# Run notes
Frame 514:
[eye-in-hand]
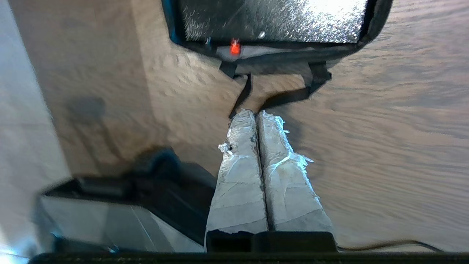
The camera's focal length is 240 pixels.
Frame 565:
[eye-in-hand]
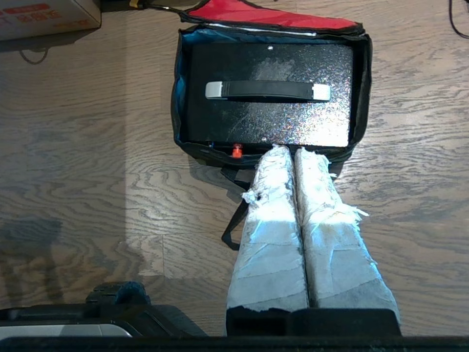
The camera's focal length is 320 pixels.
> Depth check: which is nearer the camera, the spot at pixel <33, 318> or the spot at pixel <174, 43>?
the spot at pixel <33, 318>
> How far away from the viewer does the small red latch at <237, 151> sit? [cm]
50.5 centimeters
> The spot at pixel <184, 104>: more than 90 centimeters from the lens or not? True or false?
false
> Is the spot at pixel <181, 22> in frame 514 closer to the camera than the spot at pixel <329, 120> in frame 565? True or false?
true
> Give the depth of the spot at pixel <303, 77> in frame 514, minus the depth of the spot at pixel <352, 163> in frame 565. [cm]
-11.9 centimeters
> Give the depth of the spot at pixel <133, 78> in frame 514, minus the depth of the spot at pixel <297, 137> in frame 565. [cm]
10.7 centimeters
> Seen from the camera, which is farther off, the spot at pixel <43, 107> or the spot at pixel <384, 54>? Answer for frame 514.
the spot at pixel <43, 107>
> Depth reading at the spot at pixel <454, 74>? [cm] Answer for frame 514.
40.4 centimeters
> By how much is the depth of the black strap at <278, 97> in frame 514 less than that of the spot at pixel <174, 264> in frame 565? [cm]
14.5 centimeters
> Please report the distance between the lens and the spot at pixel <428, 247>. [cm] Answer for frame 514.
52.4 centimeters
